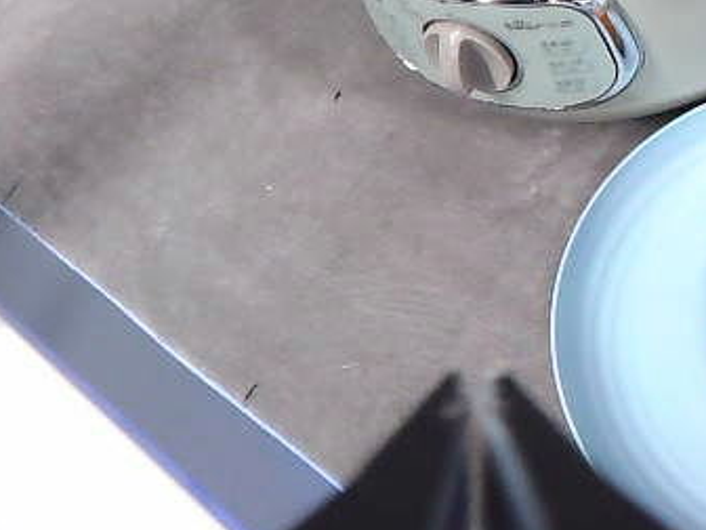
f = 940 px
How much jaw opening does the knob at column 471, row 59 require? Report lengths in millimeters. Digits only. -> 39
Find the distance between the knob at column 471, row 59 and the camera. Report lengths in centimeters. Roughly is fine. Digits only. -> 37
